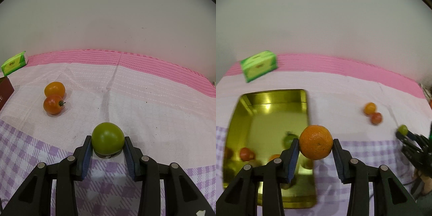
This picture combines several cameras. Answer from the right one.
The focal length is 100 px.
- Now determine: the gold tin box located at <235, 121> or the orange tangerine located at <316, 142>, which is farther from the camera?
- the gold tin box
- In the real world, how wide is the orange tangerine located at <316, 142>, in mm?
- 37 mm
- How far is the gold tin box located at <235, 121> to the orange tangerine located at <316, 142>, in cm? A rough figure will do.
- 20 cm
